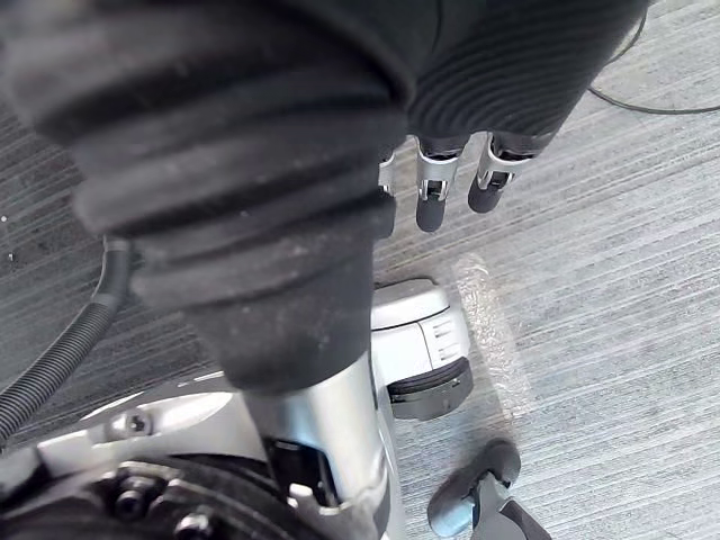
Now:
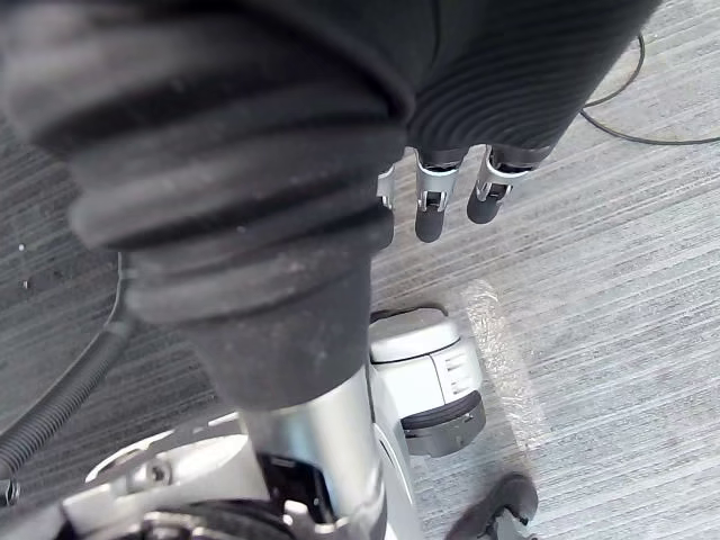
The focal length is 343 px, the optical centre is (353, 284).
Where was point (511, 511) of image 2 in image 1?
[494, 474]
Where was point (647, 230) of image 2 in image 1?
[640, 202]
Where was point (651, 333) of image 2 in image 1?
[639, 306]
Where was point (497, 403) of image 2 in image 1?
[485, 373]
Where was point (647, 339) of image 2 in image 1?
[634, 311]
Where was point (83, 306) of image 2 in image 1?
[71, 278]
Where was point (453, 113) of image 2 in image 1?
on the gripper
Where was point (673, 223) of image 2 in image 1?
[666, 195]
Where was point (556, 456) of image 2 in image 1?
[539, 423]
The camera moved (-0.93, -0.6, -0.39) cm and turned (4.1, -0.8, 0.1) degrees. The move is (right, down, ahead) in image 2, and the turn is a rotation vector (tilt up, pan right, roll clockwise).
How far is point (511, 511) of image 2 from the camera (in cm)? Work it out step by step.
In image 1: (494, 474)
Lens distortion: small
With the camera's turn undone = (494, 474) rotated by (-4.1, 0.8, -0.1) degrees = (506, 508)
Disparity in x = 506 - 511 = -5 px, too small to triangulate
Depth: about 53.4 cm
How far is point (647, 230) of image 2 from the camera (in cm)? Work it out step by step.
In image 1: (640, 202)
Lens distortion: small
With the camera's turn undone = (640, 202) rotated by (-4.1, 0.8, -0.1) degrees = (644, 226)
Disparity in y = 226 - 230 = -4 px, too small to triangulate
Depth: about 59.9 cm
